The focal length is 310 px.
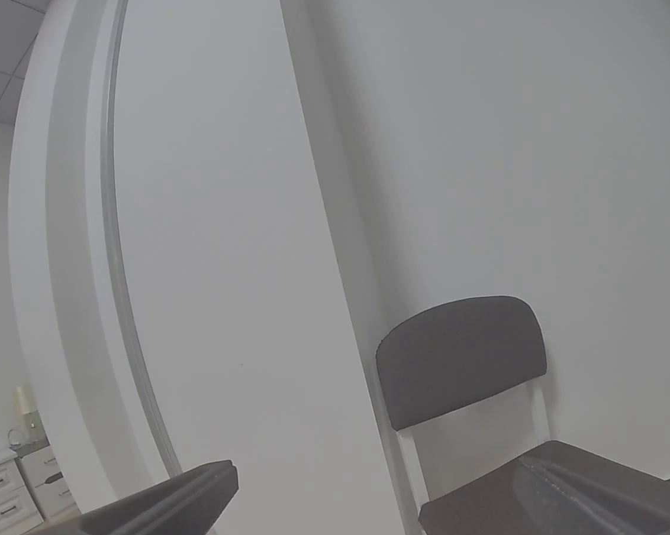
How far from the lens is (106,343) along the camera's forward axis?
0.803 metres

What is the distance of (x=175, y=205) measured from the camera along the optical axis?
0.696m

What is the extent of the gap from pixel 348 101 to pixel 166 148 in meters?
0.505

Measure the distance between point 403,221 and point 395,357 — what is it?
0.387 metres

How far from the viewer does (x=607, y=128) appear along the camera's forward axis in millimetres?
586

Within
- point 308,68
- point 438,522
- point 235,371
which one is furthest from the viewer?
point 308,68

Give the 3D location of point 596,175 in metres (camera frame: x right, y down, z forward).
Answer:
(0.644, -0.257, 0.601)

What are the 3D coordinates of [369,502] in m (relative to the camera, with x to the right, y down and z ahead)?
(0.060, 0.470, 0.502)

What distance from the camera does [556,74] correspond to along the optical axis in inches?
24.94

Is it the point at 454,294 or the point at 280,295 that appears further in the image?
the point at 454,294

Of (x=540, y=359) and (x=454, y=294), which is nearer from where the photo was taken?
(x=540, y=359)

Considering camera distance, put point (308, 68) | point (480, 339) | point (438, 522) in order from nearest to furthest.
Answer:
point (438, 522) < point (480, 339) < point (308, 68)

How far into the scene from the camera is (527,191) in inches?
26.29

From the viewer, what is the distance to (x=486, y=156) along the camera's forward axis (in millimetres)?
706

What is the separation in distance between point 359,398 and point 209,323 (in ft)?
1.197

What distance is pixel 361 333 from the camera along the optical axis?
1.823 ft

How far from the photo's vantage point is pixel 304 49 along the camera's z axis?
71.8 centimetres

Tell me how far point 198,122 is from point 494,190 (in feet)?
2.394

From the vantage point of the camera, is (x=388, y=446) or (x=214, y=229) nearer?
(x=388, y=446)

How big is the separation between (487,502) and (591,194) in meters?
0.748

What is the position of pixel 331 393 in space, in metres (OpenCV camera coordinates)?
(-0.009, 0.232, 0.538)

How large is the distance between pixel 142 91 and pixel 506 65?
3.342 feet

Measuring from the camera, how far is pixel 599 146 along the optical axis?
1.957 feet
